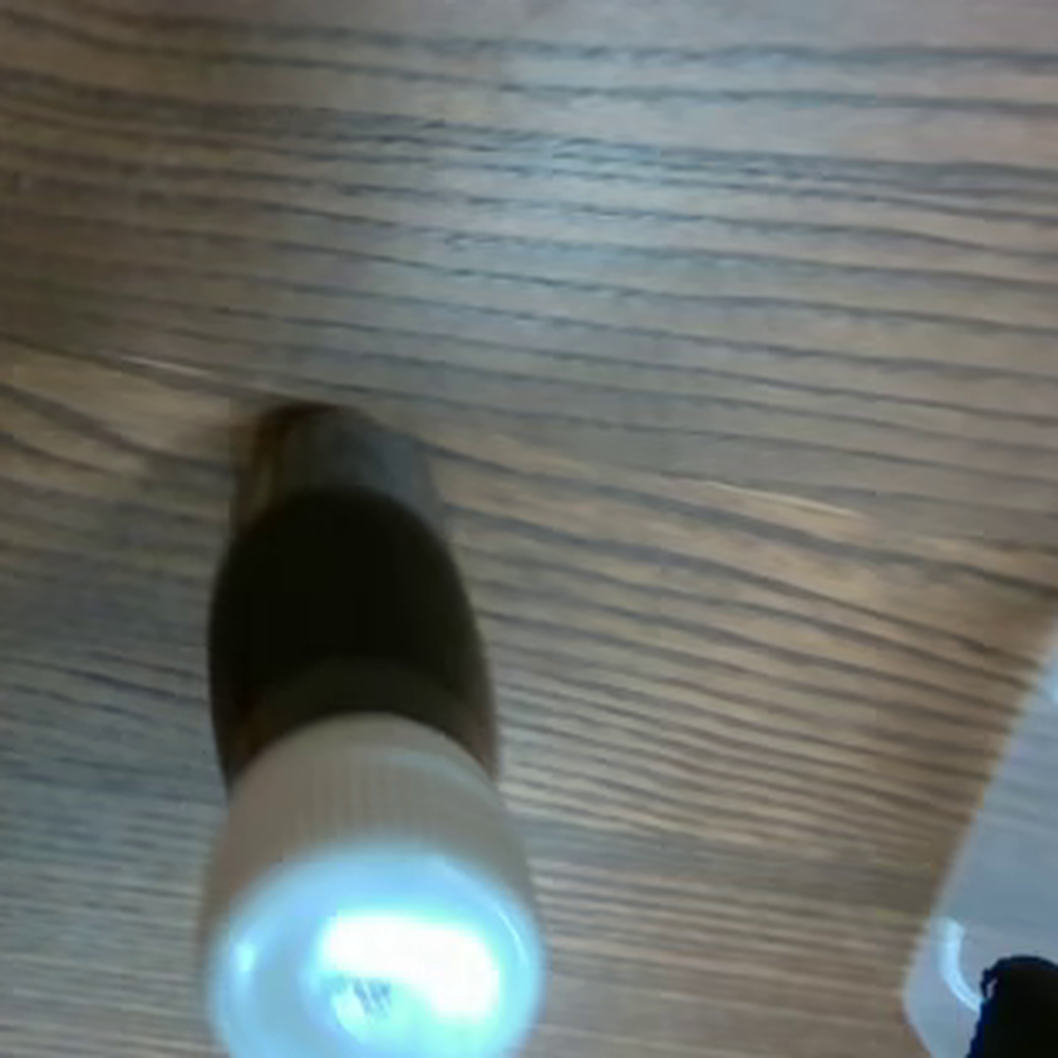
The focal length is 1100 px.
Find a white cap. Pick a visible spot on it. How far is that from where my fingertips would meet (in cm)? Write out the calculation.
Where the fingertips would meet: at (438, 997), depth ≈ 9.5 cm
White cap: at (372, 931), depth ≈ 8.7 cm
Forward = object depth − fingertip depth = 8.7 − 9.5 = -0.8 cm
Right of the fingertips ≈ -0.5 cm
Down from the fingertips ≈ -0.8 cm
Distance = √(forward² + right² + down²) = √((-0.8)² + (-0.5)² + (-0.8)²) = 1.2 cm
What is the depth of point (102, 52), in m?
0.160
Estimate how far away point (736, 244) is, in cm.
17.9
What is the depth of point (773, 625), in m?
0.206
